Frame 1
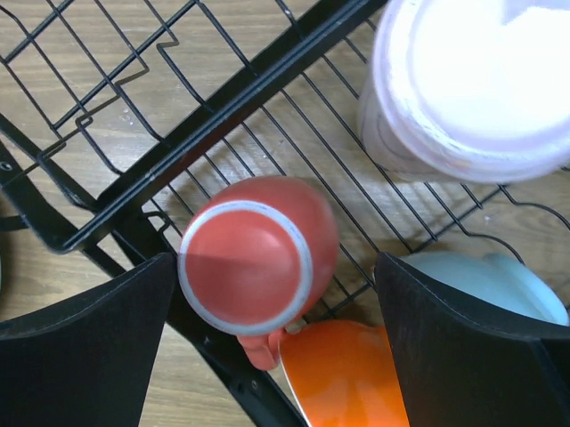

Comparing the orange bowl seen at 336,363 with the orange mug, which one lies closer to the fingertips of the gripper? the orange mug
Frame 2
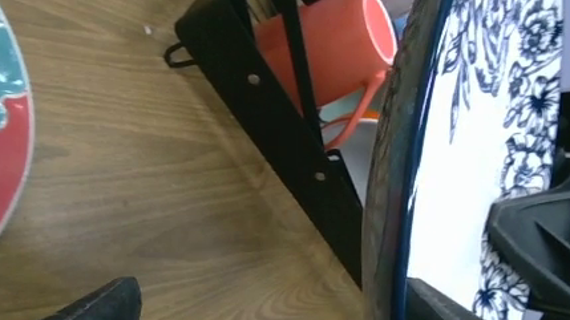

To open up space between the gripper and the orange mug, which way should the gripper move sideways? left
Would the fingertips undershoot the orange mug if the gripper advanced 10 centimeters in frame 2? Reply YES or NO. YES
